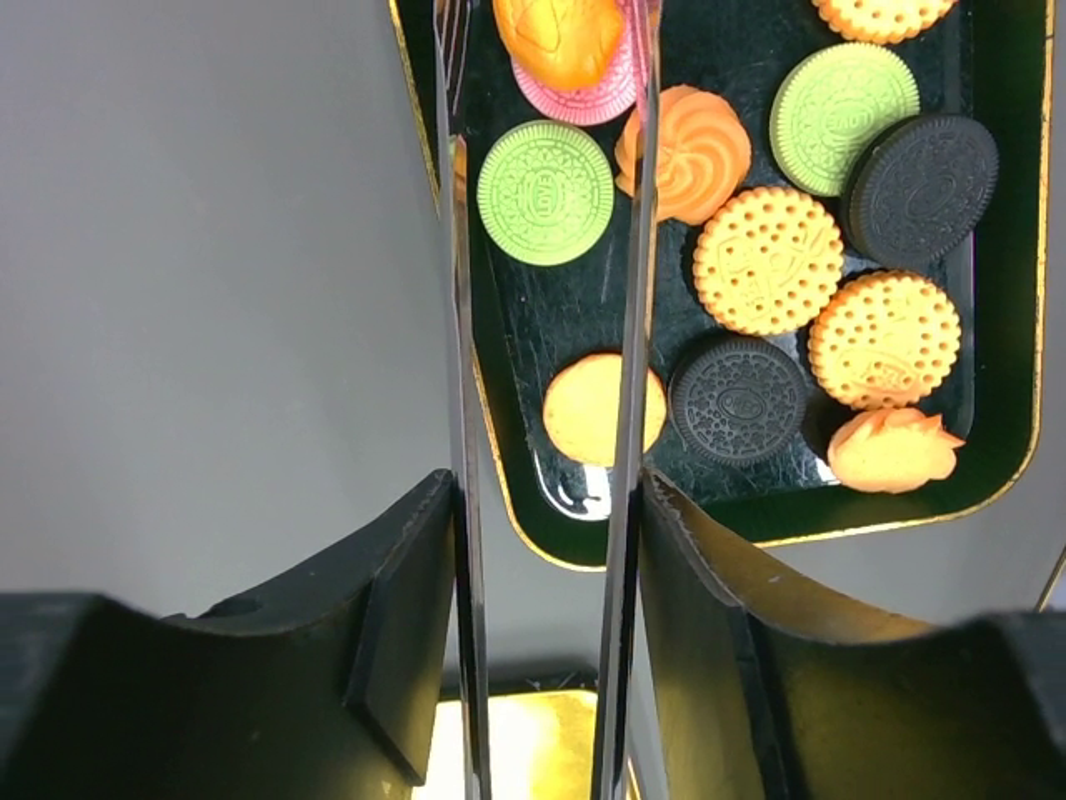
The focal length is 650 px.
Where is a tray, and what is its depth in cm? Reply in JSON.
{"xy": [538, 317], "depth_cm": 23.2}
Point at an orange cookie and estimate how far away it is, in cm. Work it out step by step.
Position in the image: (768, 265)
Endpoints: (714, 316), (824, 207)
Apparent size = sqrt((824 - 714)**2 + (316 - 207)**2) = 155 px
True size ~ 4.7 cm
Distance = focal length * true size / apparent size = 650 * 4.7 / 155 = 19.7 cm
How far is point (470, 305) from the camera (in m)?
0.219
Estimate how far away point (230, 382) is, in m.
0.249
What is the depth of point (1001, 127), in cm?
19.6
